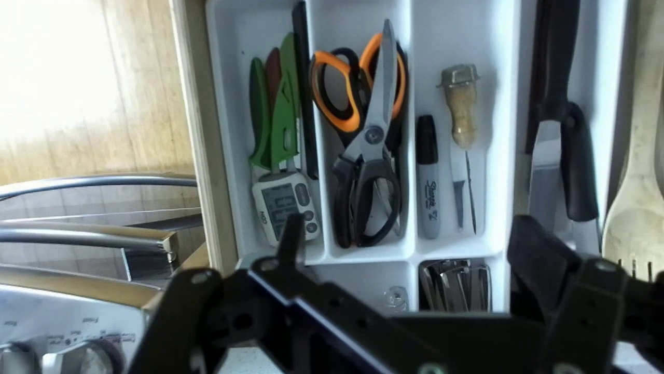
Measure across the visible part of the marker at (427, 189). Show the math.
Physical size: about 13.6 cm
Edges: (425, 115), (429, 238)
Size in the image = sqrt((429 - 425)^2 + (238 - 115)^2) = 123 px
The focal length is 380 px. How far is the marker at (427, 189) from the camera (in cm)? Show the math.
Depth = focal length * physical size / size in the image = 380 * 13.6 / 123 = 42.0 cm
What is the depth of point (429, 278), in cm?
42.0
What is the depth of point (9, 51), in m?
1.176
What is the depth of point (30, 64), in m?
1.183
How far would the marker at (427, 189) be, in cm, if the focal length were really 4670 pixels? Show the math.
Depth = focal length * physical size / size in the image = 4670 * 13.6 / 123 = 516.4 cm
